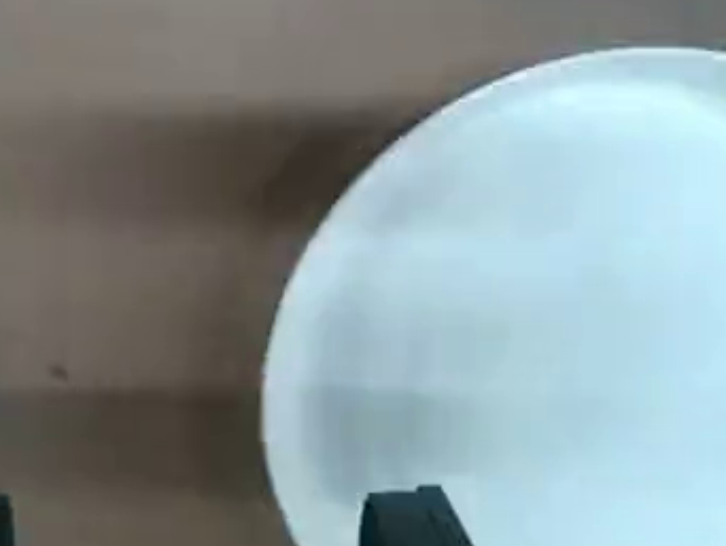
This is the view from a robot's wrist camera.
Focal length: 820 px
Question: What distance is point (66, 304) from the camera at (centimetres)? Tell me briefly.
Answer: Measured from the camera, point (66, 304) is 23cm away.

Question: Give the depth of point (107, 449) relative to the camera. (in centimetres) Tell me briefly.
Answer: In this image, the depth of point (107, 449) is roughly 24cm.

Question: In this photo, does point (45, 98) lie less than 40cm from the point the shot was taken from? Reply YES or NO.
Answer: YES

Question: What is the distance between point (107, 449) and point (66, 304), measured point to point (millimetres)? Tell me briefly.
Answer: The distance from point (107, 449) to point (66, 304) is 46mm.

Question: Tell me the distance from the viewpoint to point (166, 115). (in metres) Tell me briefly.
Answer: The camera sees point (166, 115) at a depth of 0.21m.

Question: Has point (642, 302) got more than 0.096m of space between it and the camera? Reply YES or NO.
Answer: YES

